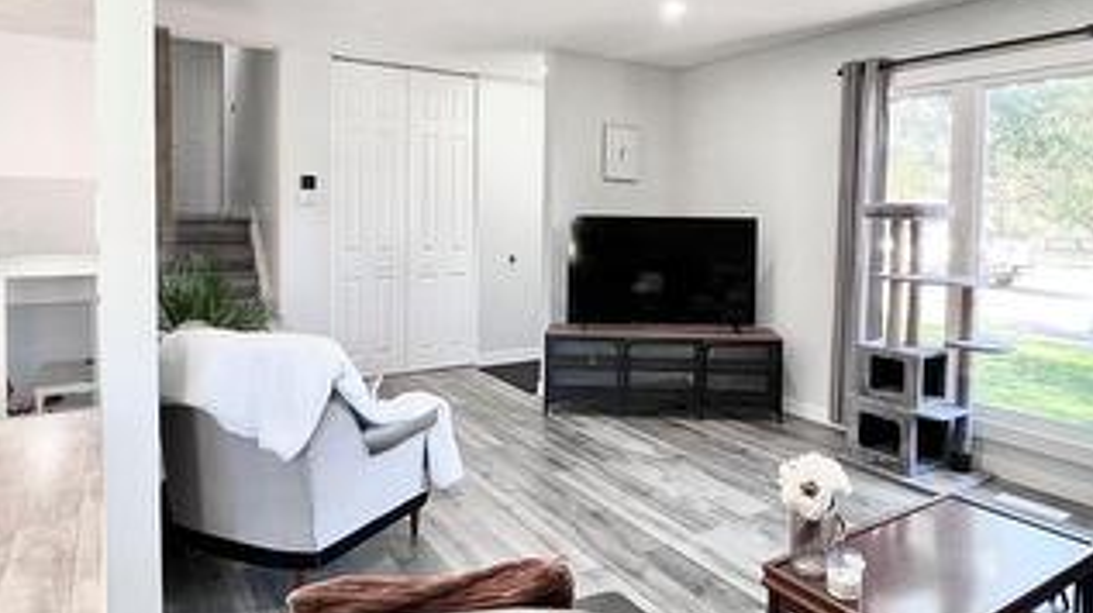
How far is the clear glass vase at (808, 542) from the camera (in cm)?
192.2
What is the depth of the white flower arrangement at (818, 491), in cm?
186.6
